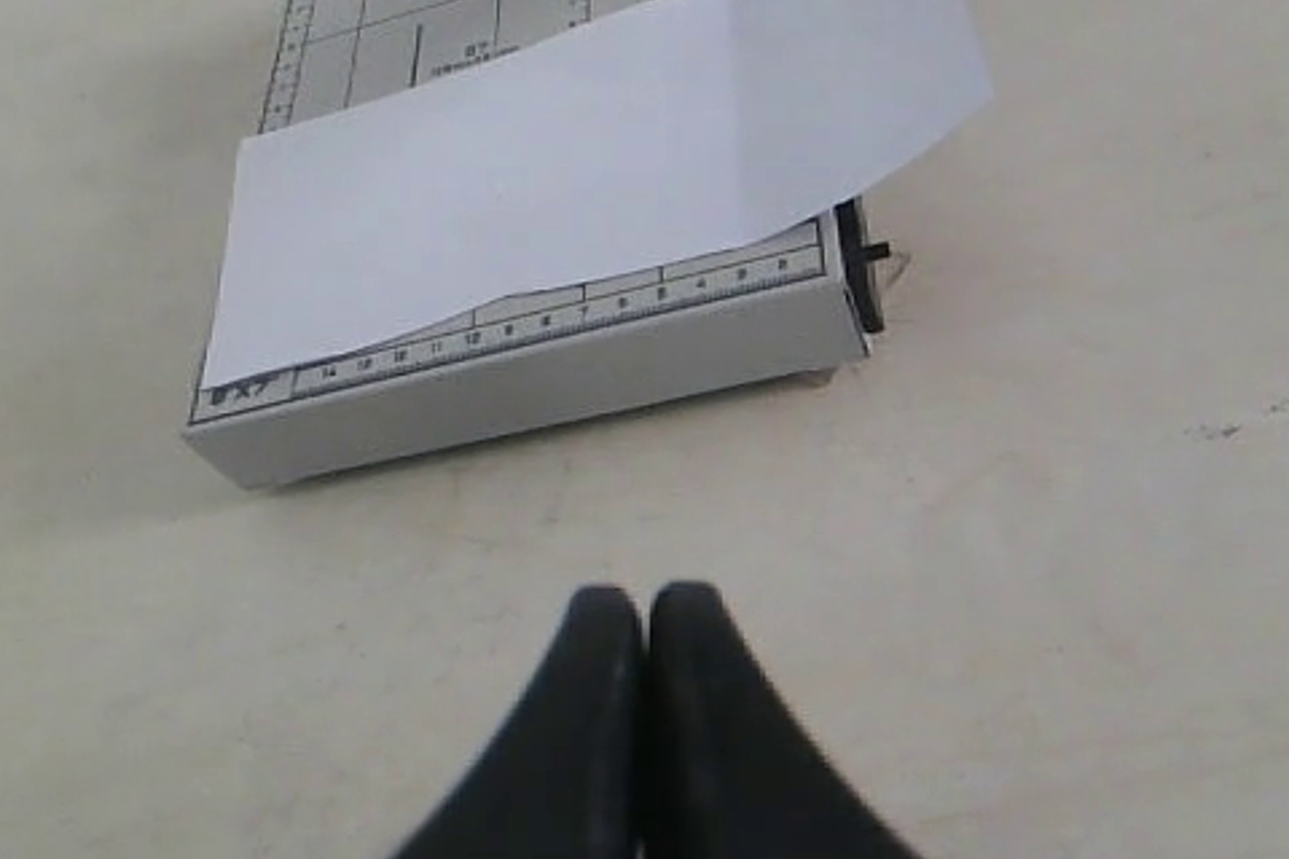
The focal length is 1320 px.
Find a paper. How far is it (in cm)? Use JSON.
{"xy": [715, 114], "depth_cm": 35.0}
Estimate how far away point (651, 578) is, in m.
0.32
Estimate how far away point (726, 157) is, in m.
0.34
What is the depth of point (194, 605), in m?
0.36
